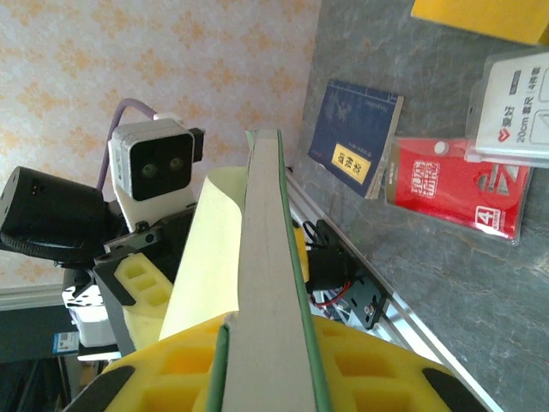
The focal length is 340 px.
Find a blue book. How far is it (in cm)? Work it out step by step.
Position in the image: (357, 122)
Edges: (341, 180), (366, 87)
Apparent size = √((366 − 341)² + (180 − 87)²) = 96 px
Physical size ≈ 13.0 cm
Distance from the camera = focal length × physical size / apparent size = 340 × 13.0 / 96 = 46.0 cm
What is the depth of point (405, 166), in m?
0.379
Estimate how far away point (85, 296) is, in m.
0.319
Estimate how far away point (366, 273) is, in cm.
45.6
